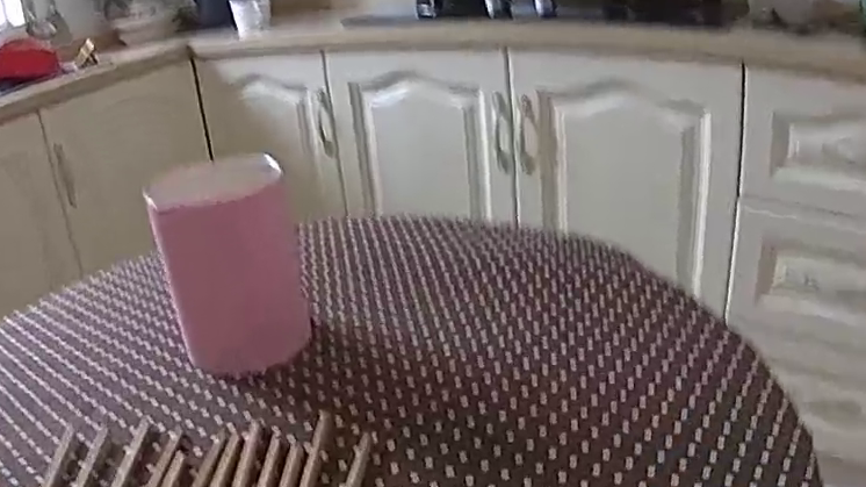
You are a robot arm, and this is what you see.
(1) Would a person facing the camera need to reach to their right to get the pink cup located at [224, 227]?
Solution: yes
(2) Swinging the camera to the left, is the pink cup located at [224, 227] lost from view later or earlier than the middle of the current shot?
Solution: later
